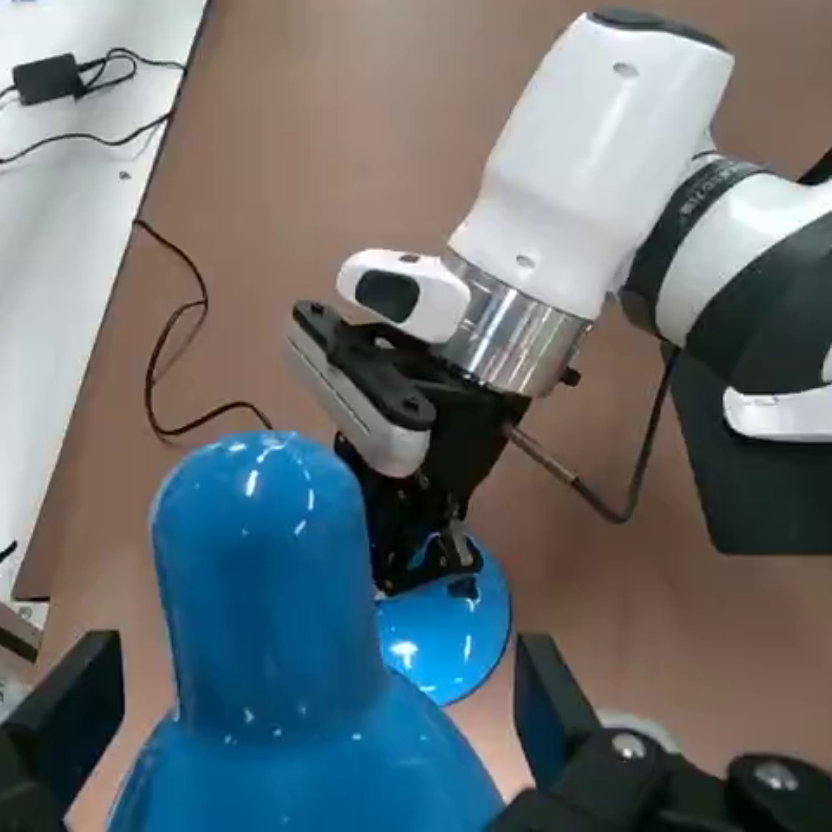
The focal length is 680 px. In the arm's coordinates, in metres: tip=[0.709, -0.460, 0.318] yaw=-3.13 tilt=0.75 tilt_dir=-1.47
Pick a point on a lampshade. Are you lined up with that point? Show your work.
Lampshade: at (319, 685)
Spot straight below the gripper: (322, 643)
Error right in the picture ≈ 0.003 m
Error up in the picture ≈ -0.015 m
Picture right, in the arm's axes = (cos(yaw), sin(yaw)) = (cos(-3.13), sin(-3.13)) = (-1.000, -0.012)
Picture up, in the arm's axes = (-sin(yaw), cos(yaw)) = (0.012, -1.000)
Move = error right × picture right + error up × picture up = 0.003 × (-1.000, -0.012) + (-0.015) × (0.012, -1.000) = (-0.003, 0.015) m
Goal = tip + move = (0.709, -0.460) + (-0.003, 0.015) = (0.706, -0.445) m
Distance to move = √((-0.003)² + 0.015²) = 0.015 m
Lined up (within 0.02 m)? 0.015 < 0.02, so yes
